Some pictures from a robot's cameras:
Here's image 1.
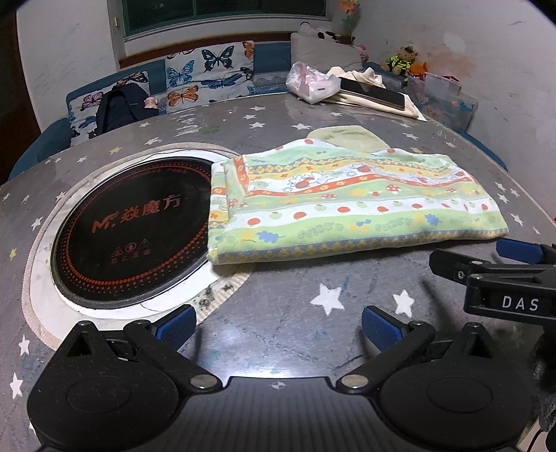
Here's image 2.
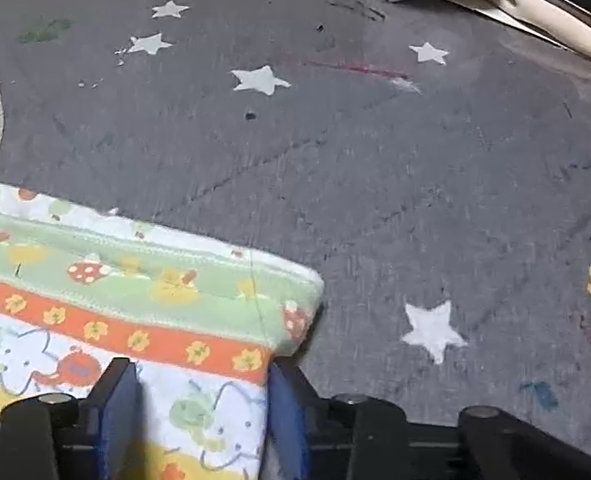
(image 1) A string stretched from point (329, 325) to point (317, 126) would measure 33.4cm.
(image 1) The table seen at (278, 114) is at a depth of 42.8cm.
